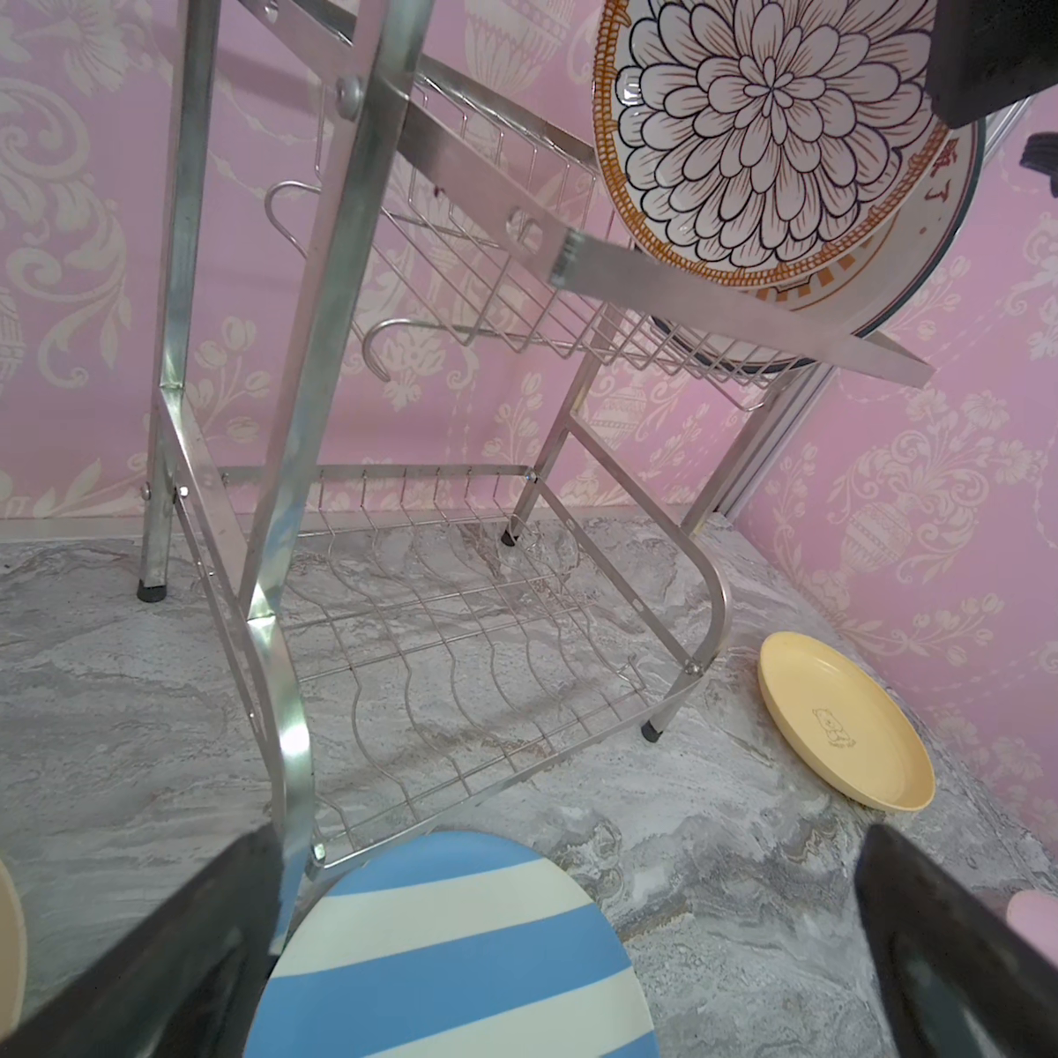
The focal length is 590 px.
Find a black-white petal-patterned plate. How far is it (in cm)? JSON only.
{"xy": [764, 137], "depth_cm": 32.2}
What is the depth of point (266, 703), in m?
0.217
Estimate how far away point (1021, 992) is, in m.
0.064
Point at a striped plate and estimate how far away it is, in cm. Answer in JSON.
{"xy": [453, 953], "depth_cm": 31.3}
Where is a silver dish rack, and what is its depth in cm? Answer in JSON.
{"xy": [296, 512], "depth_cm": 21.3}
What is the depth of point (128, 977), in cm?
6.3
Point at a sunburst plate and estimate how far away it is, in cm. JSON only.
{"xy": [942, 205], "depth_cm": 30.7}
